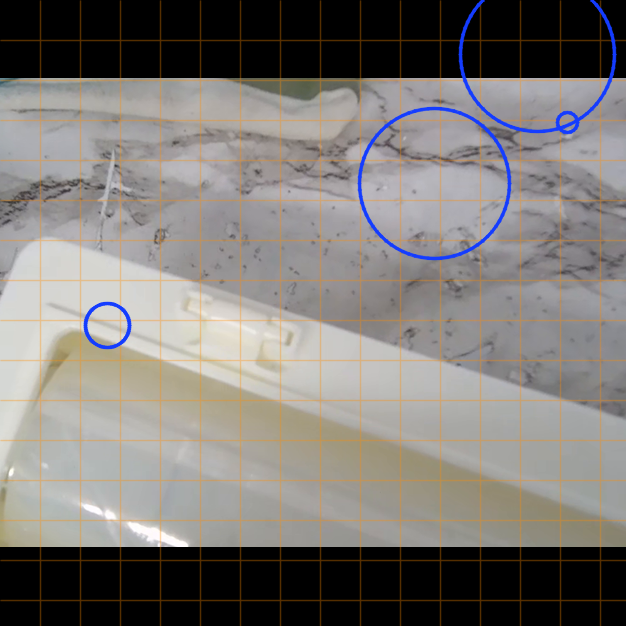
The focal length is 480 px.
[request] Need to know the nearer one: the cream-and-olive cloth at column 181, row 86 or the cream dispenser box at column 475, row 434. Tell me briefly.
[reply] The cream dispenser box.
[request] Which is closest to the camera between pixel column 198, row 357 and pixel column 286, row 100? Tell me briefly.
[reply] Going with pixel column 198, row 357.
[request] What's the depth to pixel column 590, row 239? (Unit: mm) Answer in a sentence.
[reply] I'd say 214 millimeters.
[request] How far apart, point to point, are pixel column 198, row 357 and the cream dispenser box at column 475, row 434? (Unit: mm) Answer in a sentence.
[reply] That's roughly 62 millimeters.
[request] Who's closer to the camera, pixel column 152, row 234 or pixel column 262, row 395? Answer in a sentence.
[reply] The nearer one is pixel column 262, row 395.
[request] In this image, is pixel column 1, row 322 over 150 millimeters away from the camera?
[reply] No
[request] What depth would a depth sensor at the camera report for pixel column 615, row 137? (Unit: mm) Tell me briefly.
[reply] Somewhere near 228 millimeters.
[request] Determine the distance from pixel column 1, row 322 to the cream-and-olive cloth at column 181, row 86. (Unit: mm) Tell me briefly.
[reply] Estimated: 140 millimeters.
